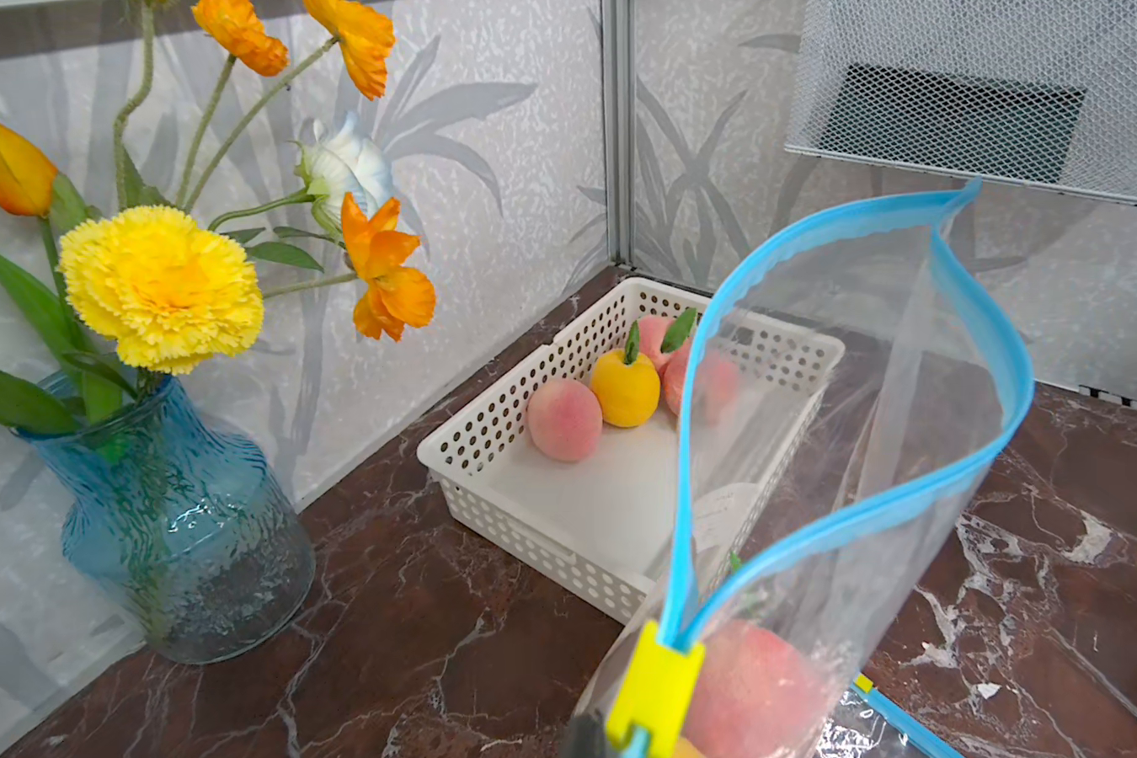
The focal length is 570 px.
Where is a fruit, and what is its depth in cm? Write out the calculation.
Pixel: (564, 408)
Endpoints: (525, 420), (601, 420)
Size in the image = 601 - 525 = 76 px
Actual size ≈ 7.2 cm
Depth = focal length · actual size / size in the image = 570 · 7.2 / 76 = 54.0 cm
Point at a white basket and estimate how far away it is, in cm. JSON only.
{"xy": [570, 545], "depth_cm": 39.0}
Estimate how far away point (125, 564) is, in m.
0.353
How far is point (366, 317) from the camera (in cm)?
31.0
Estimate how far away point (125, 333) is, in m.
0.245
